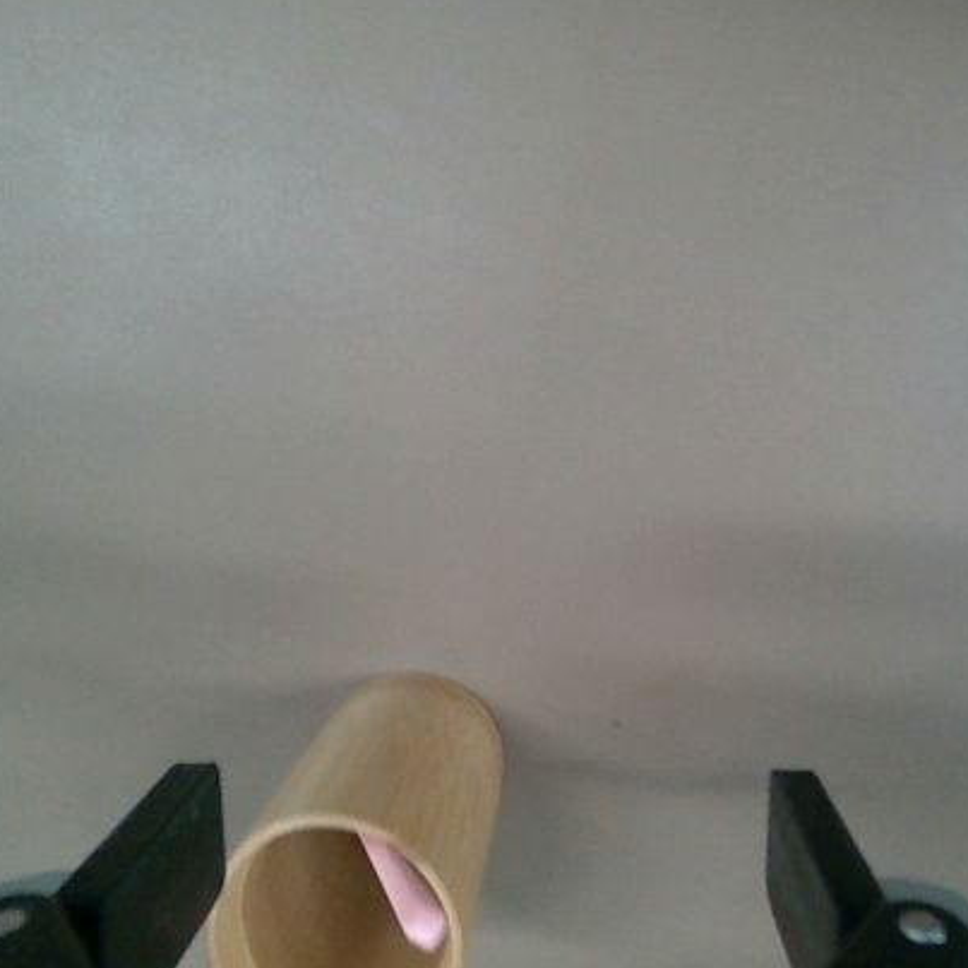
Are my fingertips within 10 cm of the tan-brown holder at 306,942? nope
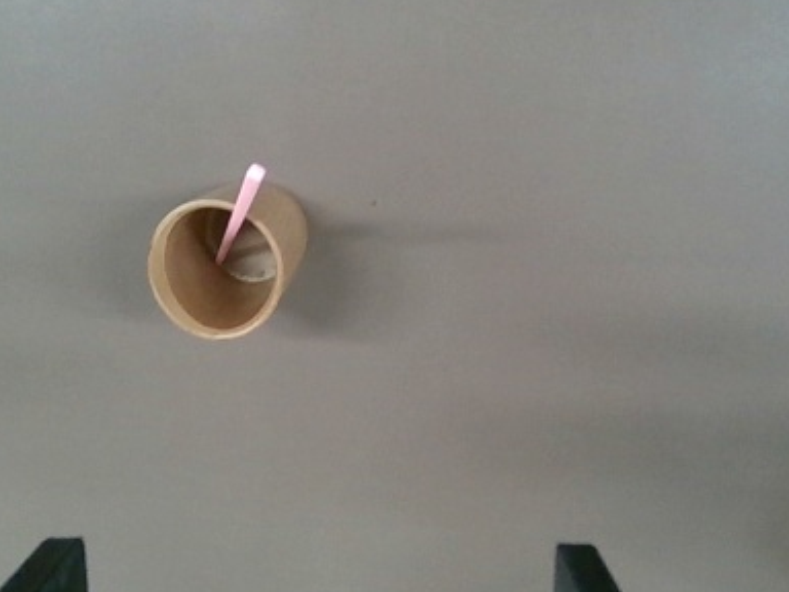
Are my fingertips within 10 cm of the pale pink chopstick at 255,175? nope
